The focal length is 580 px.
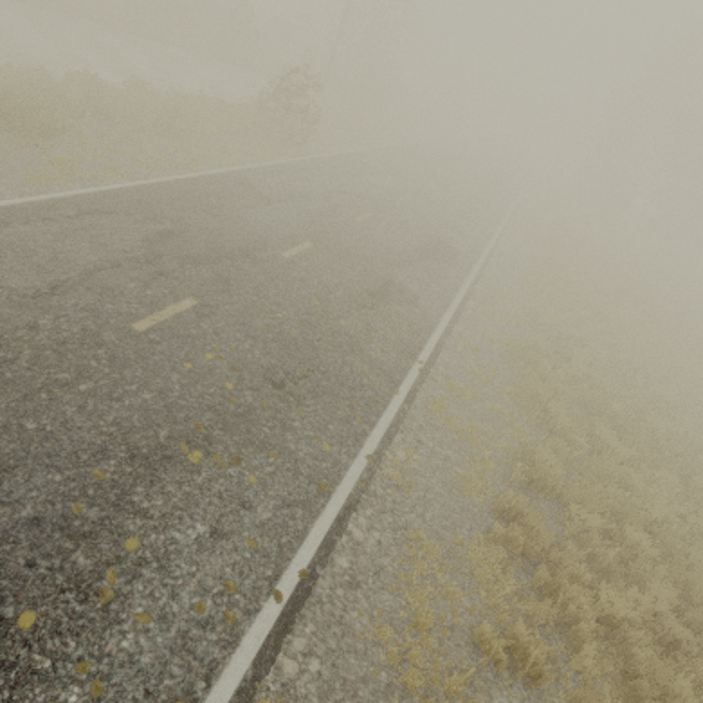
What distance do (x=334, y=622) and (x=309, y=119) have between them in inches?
781

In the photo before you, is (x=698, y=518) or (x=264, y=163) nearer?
(x=698, y=518)

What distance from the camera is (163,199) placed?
12416mm

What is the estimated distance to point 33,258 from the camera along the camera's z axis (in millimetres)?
8353

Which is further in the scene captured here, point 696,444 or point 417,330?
point 696,444

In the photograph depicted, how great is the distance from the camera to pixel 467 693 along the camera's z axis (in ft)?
18.7

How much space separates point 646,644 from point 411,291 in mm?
8925

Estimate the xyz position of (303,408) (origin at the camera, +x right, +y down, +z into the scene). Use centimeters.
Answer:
(-71, 84, 822)

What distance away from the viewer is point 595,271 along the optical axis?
25933mm

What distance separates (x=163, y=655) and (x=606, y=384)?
12.9 metres

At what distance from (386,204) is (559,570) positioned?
14857 mm

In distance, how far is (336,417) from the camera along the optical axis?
8.43 meters

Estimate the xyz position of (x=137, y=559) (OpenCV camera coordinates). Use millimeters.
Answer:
(-1972, 1922, 5042)

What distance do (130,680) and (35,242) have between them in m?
7.00

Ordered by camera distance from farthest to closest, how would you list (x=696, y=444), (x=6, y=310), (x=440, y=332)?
(x=696, y=444), (x=440, y=332), (x=6, y=310)

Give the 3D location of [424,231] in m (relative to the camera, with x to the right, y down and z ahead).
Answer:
(2.31, -3.81, 19.40)

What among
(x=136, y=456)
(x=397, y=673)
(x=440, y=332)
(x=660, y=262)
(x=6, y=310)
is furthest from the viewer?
(x=660, y=262)

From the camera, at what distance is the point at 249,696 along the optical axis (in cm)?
462

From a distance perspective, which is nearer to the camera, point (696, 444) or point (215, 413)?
point (215, 413)

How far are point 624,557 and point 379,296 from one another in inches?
275

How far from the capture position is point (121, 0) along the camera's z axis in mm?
32145

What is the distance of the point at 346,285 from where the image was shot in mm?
12655
